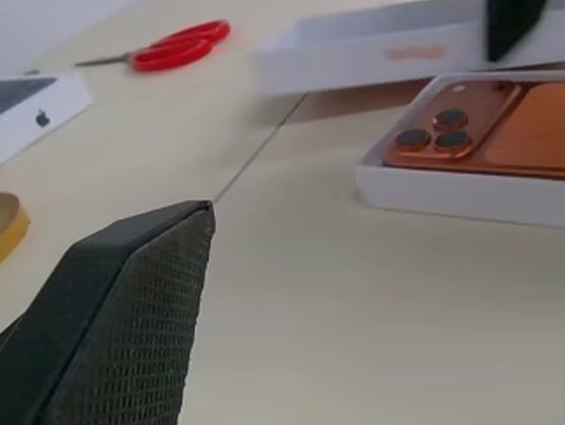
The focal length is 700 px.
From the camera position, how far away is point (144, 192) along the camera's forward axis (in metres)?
0.382

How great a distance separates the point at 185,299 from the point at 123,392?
2.1cm

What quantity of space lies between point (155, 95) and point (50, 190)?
0.127 meters

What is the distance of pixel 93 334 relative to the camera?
0.226 feet

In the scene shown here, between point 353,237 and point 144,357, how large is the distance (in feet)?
0.678

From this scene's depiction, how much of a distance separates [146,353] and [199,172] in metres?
0.302

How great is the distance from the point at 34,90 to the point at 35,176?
99 millimetres

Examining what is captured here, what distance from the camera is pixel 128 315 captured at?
0.076 metres

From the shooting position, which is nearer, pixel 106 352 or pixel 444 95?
pixel 106 352

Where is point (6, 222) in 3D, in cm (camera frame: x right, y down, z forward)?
(-14.1, 0.4, 38.2)

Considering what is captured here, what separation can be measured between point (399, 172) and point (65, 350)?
0.218 m

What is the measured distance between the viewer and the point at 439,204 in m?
0.271

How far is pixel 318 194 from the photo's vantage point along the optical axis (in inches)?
12.61

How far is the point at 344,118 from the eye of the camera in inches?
14.95

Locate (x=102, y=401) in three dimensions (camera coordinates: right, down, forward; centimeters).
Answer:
(-1.7, 1.8, 7.0)

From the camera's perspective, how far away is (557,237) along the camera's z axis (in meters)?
0.237

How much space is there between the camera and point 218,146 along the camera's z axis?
0.402 meters

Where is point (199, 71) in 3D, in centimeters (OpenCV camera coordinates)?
(-6.3, -10.9, 54.3)

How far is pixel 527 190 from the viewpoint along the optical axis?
23.9 cm
